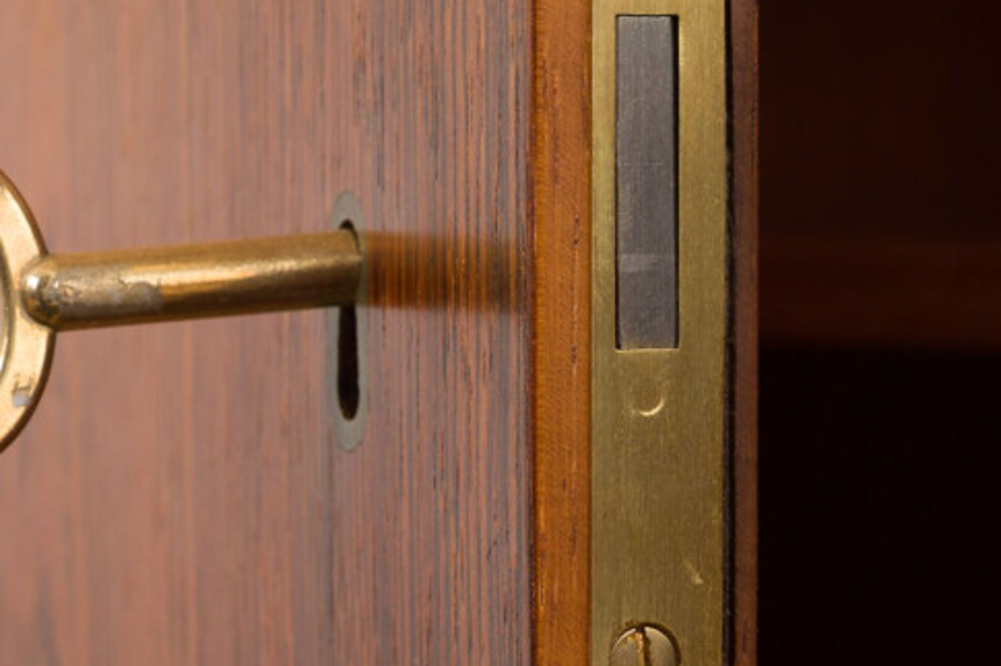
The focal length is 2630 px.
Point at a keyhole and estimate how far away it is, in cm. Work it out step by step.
Pixel: (349, 347)
Edge pixels: (349, 192), (349, 448)
Apparent span = 448 - 192 = 256 px
Physical span ≈ 1.8 cm
Distance from the camera = focal length · physical span / apparent span = 2630 · 1.8 / 256 = 18.5 cm
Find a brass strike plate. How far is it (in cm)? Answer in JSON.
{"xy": [659, 188], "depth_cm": 19.7}
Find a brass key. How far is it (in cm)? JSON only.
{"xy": [25, 295], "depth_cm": 18.8}
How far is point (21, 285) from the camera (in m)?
0.188
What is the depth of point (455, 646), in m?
0.170
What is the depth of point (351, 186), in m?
0.187
